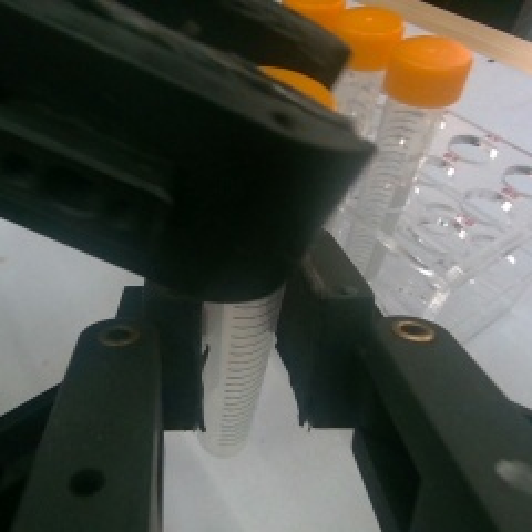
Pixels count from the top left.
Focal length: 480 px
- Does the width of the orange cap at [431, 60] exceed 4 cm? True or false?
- false
